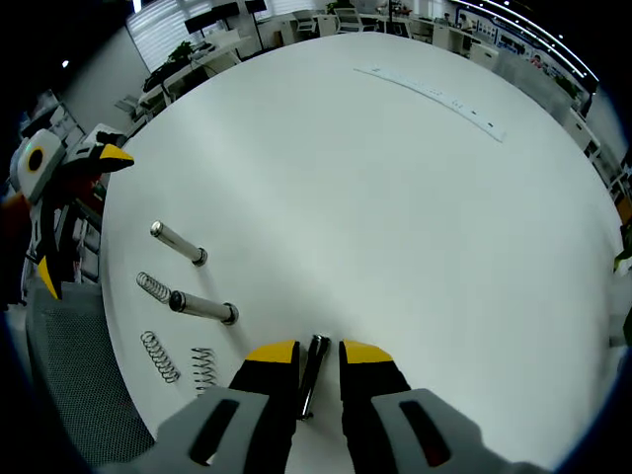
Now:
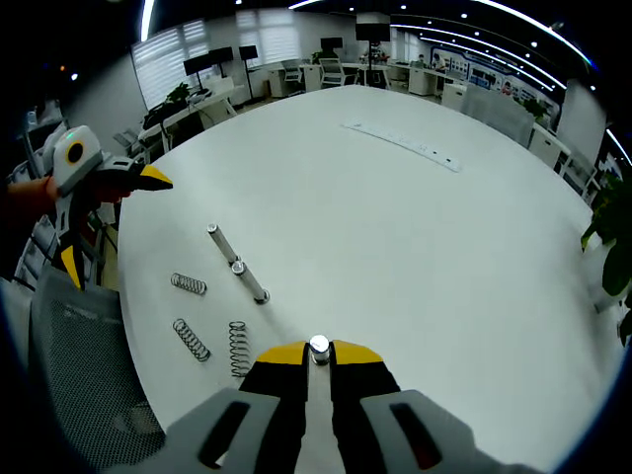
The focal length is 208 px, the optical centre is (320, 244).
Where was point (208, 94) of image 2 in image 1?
[212, 48]
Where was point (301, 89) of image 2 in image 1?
[315, 37]
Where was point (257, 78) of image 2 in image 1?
[267, 30]
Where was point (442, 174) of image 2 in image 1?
[485, 141]
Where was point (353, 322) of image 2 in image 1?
hidden
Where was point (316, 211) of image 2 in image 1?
[311, 184]
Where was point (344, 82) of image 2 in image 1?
[362, 31]
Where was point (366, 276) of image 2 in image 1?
[375, 296]
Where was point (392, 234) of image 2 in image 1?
[420, 228]
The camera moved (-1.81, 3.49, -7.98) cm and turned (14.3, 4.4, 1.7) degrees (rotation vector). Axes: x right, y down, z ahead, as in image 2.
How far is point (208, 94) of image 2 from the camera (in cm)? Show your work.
In image 1: (212, 48)
Lens distortion: too large to triangulate
Estimated depth: about 148.1 cm
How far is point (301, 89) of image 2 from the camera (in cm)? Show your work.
In image 1: (315, 37)
Lens distortion: too large to triangulate
Estimated depth: about 349.0 cm
